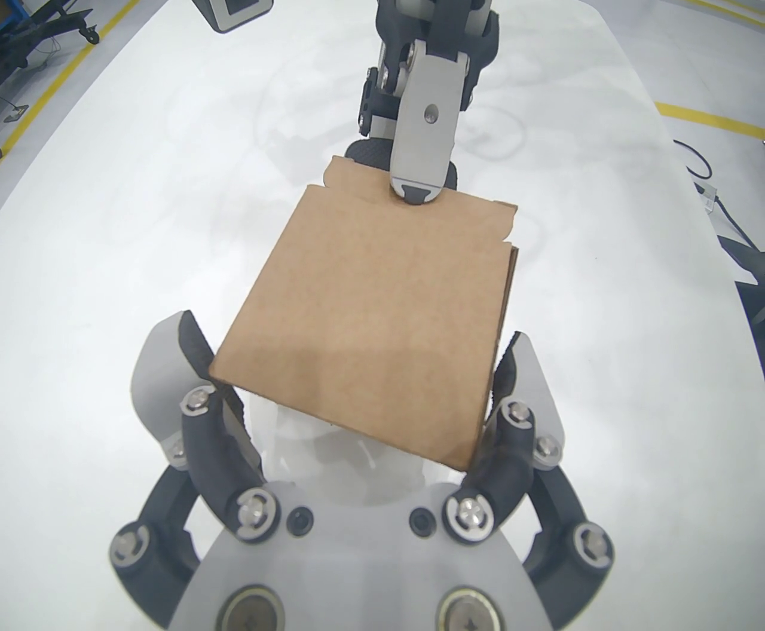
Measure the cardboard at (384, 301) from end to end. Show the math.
Actual size ≈ 8.4 cm
Endpoints: (267, 260), (497, 342)
Apparent size = √((497 - 267)² + (342 - 260)²) = 244 px
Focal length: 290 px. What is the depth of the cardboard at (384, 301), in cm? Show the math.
Depth = focal length × actual size / apparent size = 290 × 8.4 / 244 = 10.0 cm
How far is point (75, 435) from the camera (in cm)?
14.9
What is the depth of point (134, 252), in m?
0.19
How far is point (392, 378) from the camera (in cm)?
8.6
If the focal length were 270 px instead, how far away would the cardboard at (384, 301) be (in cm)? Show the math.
Depth = focal length × actual size / apparent size = 270 × 8.4 / 244 = 9.3 cm
